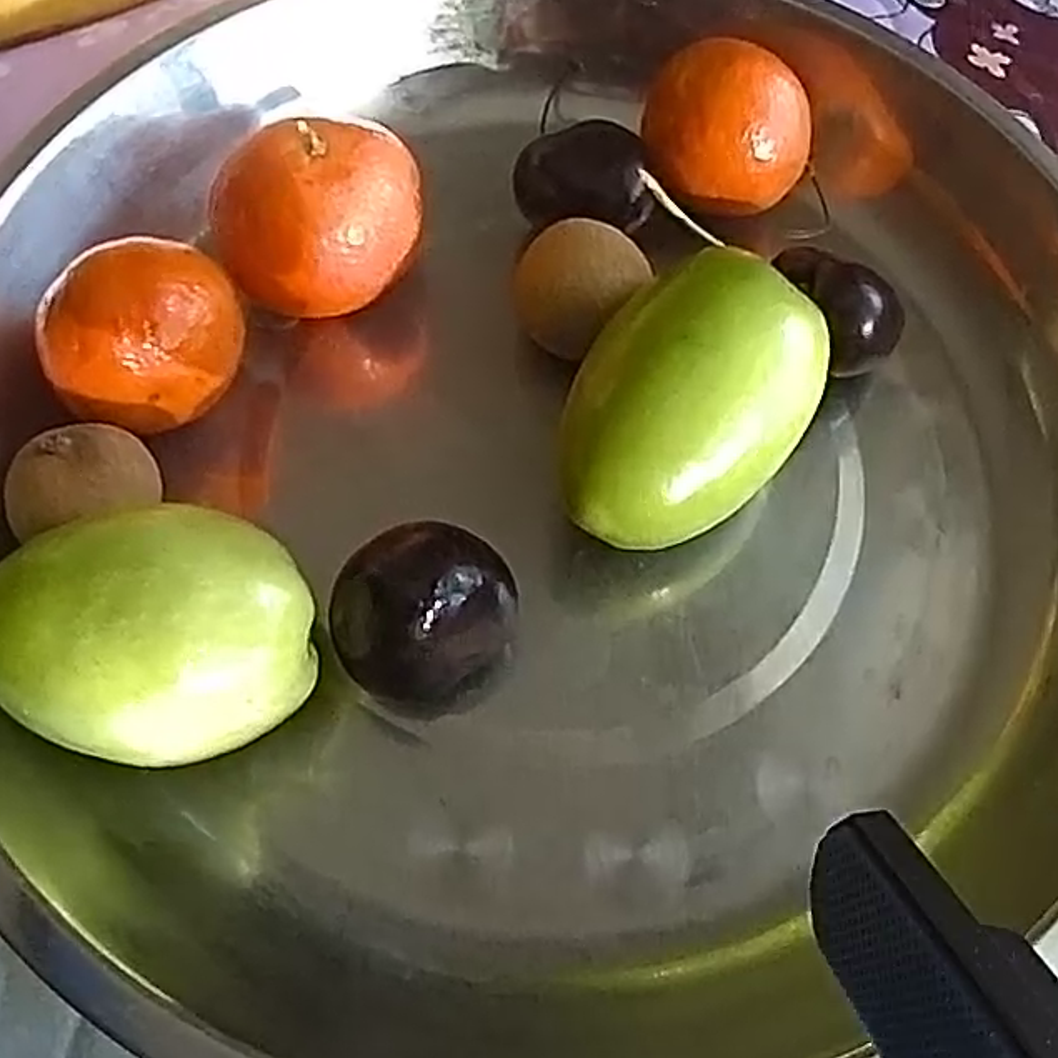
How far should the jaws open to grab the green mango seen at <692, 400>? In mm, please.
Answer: Around 36mm.
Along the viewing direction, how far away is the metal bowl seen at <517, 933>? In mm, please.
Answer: Around 145mm.
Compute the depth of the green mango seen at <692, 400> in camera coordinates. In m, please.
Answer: Around 0.148m.
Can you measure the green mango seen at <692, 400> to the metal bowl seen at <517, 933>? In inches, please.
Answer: Around 3.3in.
